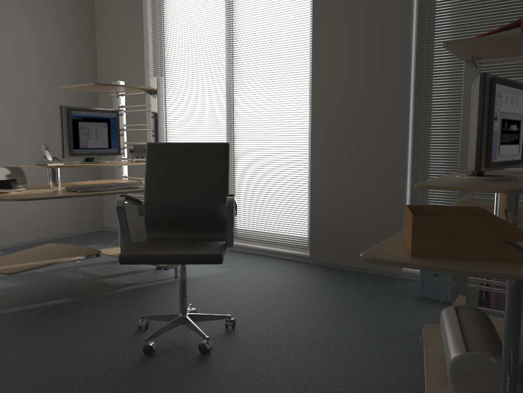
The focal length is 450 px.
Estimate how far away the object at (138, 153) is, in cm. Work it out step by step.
Endpoints: (138, 143), (138, 161)
Physical size ≈ 13.8 cm
Size in pixels = 161 − 143 = 18 px
Distance = focal length × physical size / size in pixels = 450 × 13.8 / 18 = 345.0 cm
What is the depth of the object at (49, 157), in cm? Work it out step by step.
Endpoints: (35, 163), (63, 163)
Physical size ≈ 19.8 cm
Size in pixels = 63 − 35 = 28 px
Distance = focal length × physical size / size in pixels = 450 × 19.8 / 28 = 318.2 cm
